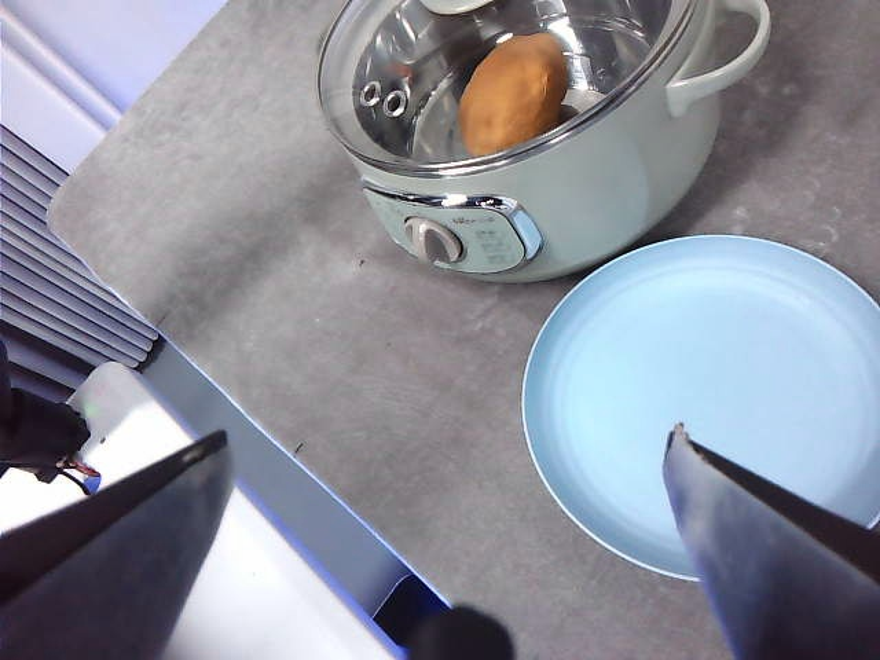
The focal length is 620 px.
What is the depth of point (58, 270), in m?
1.379
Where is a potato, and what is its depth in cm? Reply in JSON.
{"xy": [512, 90], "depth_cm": 39.4}
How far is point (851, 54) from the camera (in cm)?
43.2
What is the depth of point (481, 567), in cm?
37.0
